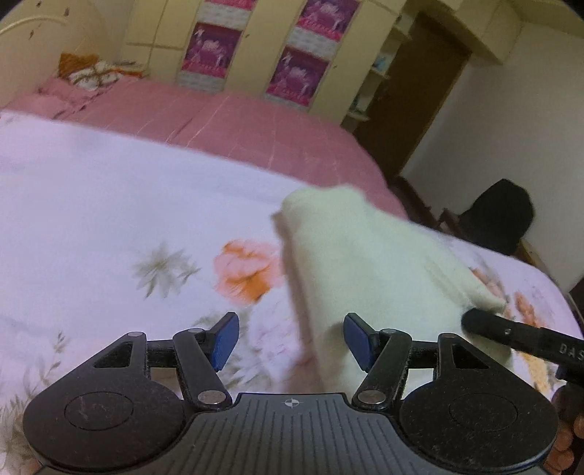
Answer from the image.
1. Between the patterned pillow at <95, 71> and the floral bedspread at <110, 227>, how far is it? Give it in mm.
1589 millimeters
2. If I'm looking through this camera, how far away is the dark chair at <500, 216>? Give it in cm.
174.9 centimeters
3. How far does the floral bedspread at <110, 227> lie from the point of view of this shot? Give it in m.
0.173 meters
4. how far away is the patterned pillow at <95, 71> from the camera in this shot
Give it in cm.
96.8 centimeters
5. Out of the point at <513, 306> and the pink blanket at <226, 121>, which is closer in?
the point at <513, 306>
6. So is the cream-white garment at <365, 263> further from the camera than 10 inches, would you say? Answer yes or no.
no
